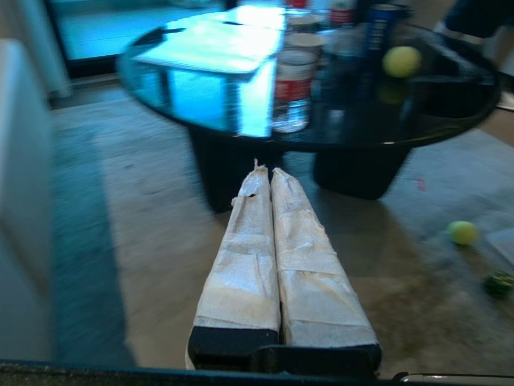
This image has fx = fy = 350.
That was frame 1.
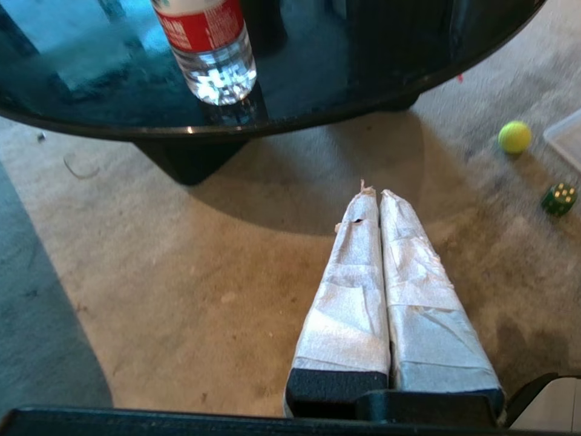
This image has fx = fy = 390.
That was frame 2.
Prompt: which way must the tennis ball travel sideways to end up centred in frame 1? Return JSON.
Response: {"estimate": "left"}

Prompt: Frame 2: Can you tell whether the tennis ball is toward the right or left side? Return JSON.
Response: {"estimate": "right"}

